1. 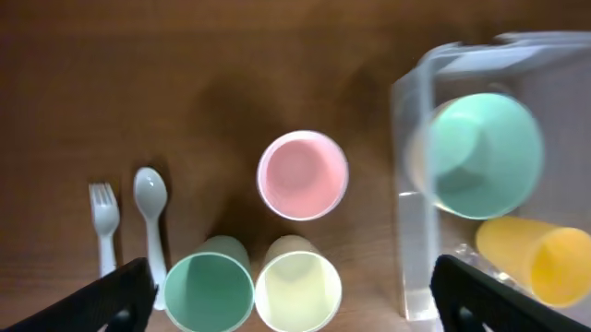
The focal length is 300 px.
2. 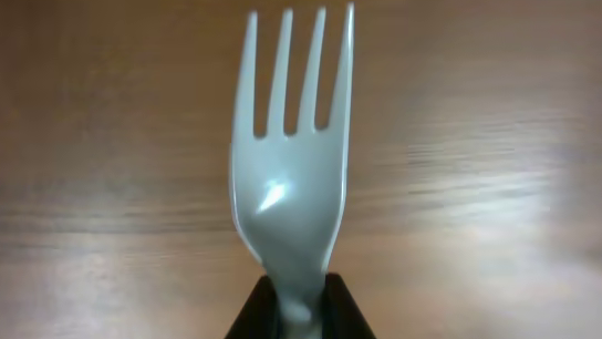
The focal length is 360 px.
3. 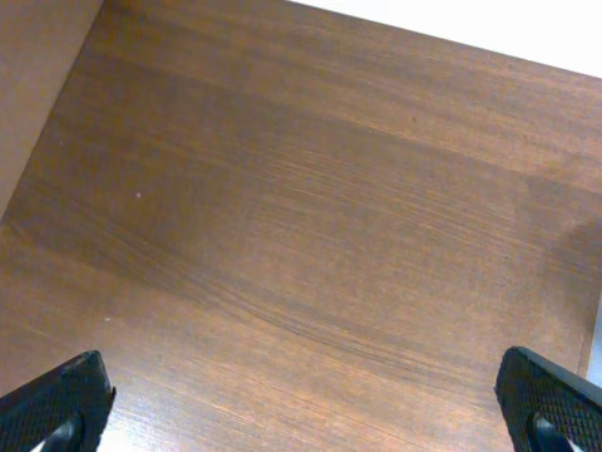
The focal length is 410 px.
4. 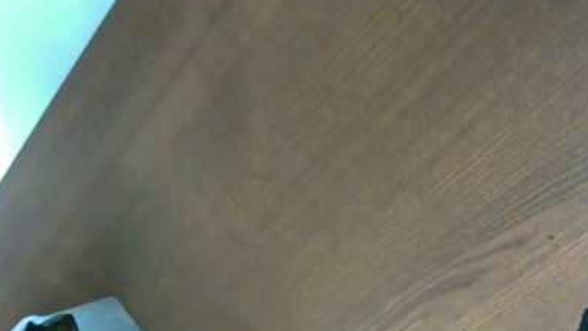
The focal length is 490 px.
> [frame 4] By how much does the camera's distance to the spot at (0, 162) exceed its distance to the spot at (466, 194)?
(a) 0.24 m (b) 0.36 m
a
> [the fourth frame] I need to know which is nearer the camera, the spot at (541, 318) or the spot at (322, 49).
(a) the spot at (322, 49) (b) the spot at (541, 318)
b
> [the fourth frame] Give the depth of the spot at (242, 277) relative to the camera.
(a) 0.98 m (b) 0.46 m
b
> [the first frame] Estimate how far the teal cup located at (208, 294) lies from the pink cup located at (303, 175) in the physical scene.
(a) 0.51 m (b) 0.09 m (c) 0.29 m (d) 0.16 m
d
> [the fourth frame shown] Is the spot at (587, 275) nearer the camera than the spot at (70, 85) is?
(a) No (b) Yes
b
